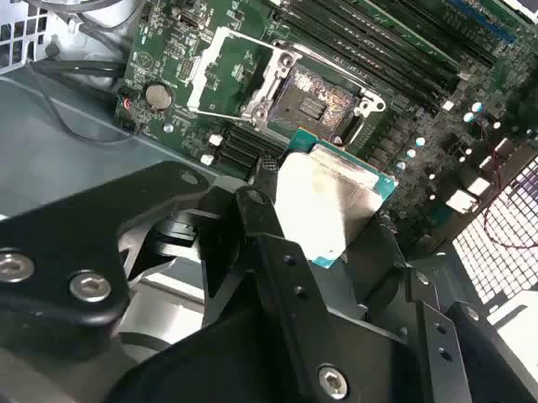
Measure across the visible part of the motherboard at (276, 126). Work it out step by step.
Actual size ≈ 33.3 cm
Opposite edges: (123, 126), (529, 126)
Size in pixels = 529 − 123 = 406 px
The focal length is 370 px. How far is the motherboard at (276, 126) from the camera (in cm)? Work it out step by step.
Distance = focal length × actual size / size in pixels = 370 × 33.3 / 406 = 30.3 cm
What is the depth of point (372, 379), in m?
0.07
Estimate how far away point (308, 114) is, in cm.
30.2
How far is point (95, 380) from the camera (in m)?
0.06
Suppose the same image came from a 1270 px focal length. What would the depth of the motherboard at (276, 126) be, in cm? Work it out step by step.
Distance = focal length × actual size / size in pixels = 1270 × 33.3 / 406 = 104.2 cm
